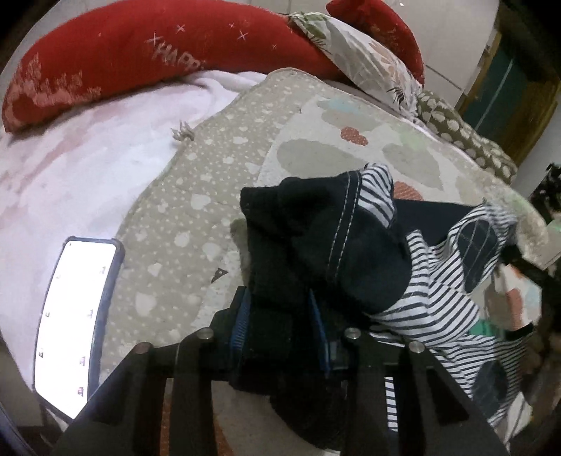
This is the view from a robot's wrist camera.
Find the depth of pixel (422, 291). Use millimetres. No need to be exact. about 106 millimeters
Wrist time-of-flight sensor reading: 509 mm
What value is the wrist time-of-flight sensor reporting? 509 mm
distance camera the spot at (351, 116)
Use millimetres. No need to be exact. about 324 millimeters
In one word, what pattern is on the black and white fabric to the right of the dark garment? striped
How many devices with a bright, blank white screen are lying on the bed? one
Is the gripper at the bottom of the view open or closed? open
I'd like to know how much farther pixel (193, 178) is than pixel (181, 279) from where the camera is. Use millimetres. No need to be exact. about 46 millimeters
